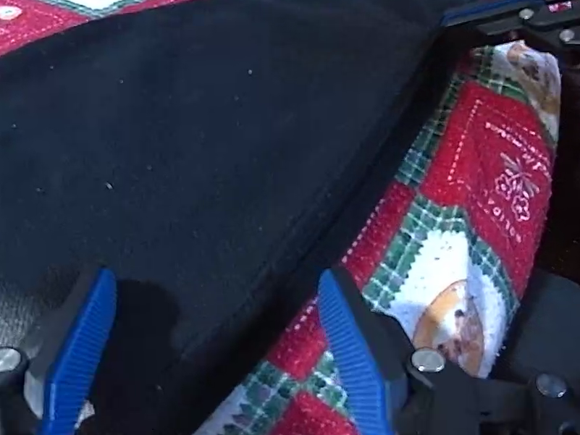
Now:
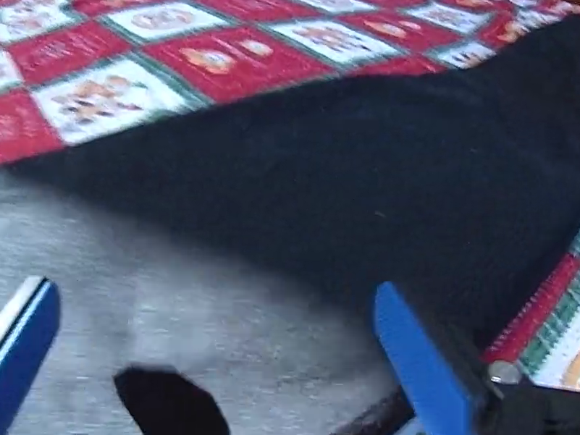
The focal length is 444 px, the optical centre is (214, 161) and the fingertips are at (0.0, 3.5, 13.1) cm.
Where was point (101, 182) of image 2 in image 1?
out of view
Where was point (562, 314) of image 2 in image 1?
[397, 262]
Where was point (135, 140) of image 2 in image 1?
out of view
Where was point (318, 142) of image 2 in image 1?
[36, 107]
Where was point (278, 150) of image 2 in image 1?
out of view
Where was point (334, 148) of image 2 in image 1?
[55, 110]
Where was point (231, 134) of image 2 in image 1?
out of view
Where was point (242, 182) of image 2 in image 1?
out of view
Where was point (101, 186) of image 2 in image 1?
out of view
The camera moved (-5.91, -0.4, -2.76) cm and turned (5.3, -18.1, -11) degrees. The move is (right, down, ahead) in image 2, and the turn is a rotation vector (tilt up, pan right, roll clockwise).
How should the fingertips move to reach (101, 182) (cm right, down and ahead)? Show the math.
Match in image 1: out of view, so can't triangulate
Estimated depth ≈ 17.0 cm
Right of the camera = (x − centre x) × depth ÷ focal length = (101 − 214) × 17.0 ÷ 444 = -4.3 cm
Down from the camera = (y − centre y) × depth ÷ focal length = (182 − 161) × 17.0 ÷ 444 = 0.8 cm
Offset = (right, down, depth) − fingertips = (-4.3, 0.8, 17.0) − (0.0, 3.5, 13.1) = (-4.3, -2.7, 3.9) cm
Between the fingers? no
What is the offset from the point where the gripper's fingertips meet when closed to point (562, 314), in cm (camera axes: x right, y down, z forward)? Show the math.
Match in image 1: (397, 262)
Lens distortion: too large to triangulate
Estimated depth ≈ 14.8 cm
Right of the camera ≈ 16.1 cm
Down from the camera ≈ 7.1 cm
Offset = (right, down, depth) − fingertips = (16.1, 7.1, 14.8) − (0.0, 3.5, 13.1) = (16.1, 3.6, 1.7) cm
Between the fingers? no
